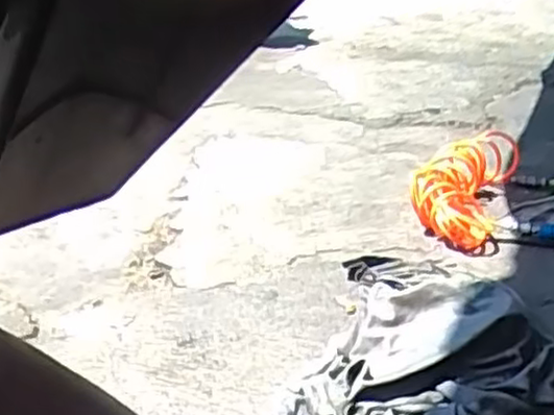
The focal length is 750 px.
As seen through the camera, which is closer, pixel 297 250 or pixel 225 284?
pixel 225 284

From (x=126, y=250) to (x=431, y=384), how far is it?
662mm

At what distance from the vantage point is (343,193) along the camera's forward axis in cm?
151.0

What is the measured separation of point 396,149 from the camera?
1.749 m

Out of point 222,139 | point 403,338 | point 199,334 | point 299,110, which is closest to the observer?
point 403,338

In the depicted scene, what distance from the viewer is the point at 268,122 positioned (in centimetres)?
207.3

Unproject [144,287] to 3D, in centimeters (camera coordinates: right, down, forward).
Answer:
(-21.5, 12.9, 121.7)

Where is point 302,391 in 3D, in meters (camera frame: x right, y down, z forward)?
(0.029, 0.217, 0.885)

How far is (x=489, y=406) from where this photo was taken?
2.797ft

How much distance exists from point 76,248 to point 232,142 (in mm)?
652

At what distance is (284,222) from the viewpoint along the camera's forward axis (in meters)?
1.434

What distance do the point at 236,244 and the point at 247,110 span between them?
0.904 m

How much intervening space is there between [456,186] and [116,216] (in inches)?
24.95

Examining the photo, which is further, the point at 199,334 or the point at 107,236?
the point at 107,236

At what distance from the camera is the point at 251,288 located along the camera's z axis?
1.168m

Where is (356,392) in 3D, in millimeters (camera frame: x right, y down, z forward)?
(93, 217, 881)

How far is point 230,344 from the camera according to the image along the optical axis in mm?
1036

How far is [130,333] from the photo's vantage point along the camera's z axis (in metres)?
1.074

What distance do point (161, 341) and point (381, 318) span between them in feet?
1.015

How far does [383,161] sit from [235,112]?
0.551 metres

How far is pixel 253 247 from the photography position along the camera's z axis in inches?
51.67

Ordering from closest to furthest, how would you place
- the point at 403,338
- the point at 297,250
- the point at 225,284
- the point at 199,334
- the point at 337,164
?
the point at 403,338, the point at 199,334, the point at 225,284, the point at 297,250, the point at 337,164

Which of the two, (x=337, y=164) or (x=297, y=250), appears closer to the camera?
(x=297, y=250)
